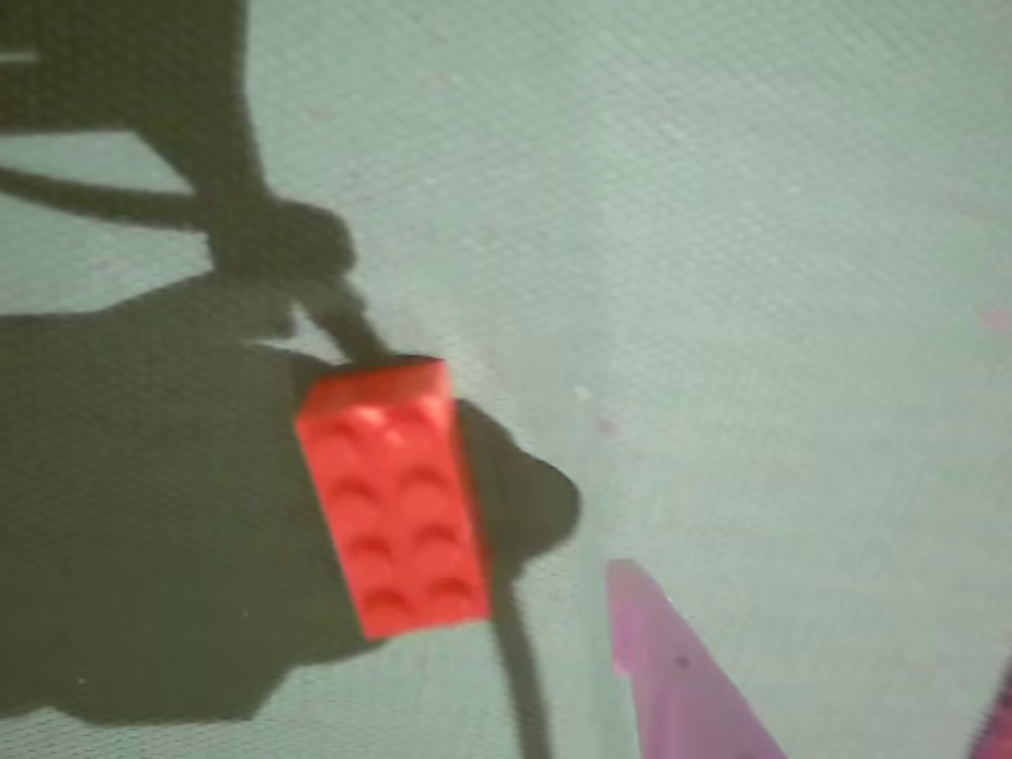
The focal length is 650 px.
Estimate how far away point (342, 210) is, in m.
0.08
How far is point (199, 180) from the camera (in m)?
0.07
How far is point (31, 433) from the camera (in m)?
0.08
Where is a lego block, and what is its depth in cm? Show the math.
Position in the image: (374, 429)
Opposite edges: (366, 372), (417, 628)
Size in pixels = sqrt((417 - 366)^2 + (628 - 372)^2) = 261 px
True size ≈ 3.3 cm
Distance from the camera = focal length * true size / size in pixels = 650 * 3.3 / 261 = 8.2 cm
